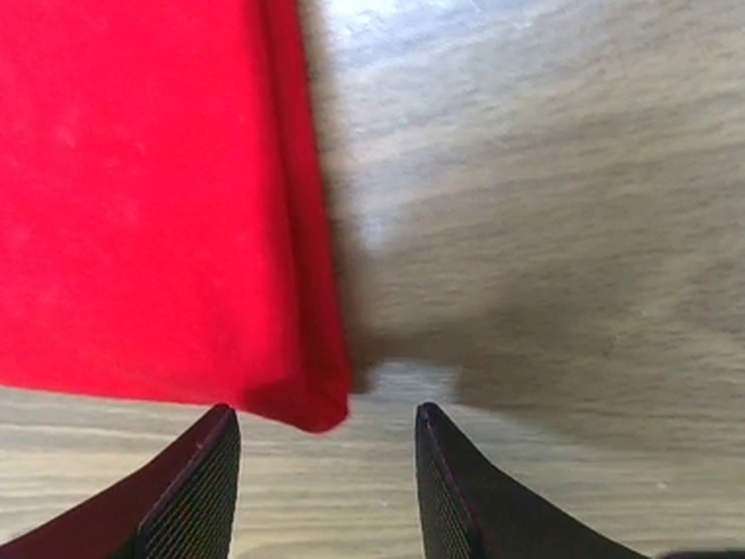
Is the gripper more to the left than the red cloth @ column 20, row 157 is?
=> nope
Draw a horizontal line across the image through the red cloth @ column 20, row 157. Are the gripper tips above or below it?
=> below
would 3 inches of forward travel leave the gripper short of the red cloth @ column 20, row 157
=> nope
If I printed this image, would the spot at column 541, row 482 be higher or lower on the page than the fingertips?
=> lower
